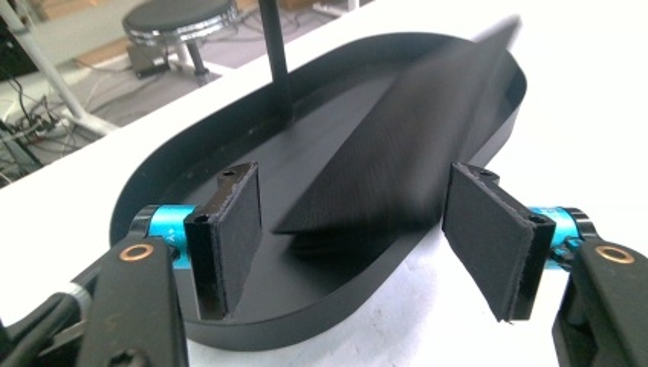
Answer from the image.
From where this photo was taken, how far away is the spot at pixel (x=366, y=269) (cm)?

13.8

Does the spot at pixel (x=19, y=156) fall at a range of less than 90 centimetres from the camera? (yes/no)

no

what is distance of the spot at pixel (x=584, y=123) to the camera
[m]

0.235

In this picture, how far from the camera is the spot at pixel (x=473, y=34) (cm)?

35.5

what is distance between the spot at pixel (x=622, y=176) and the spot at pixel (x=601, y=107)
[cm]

7.7

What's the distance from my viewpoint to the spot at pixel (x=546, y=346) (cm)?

13.7

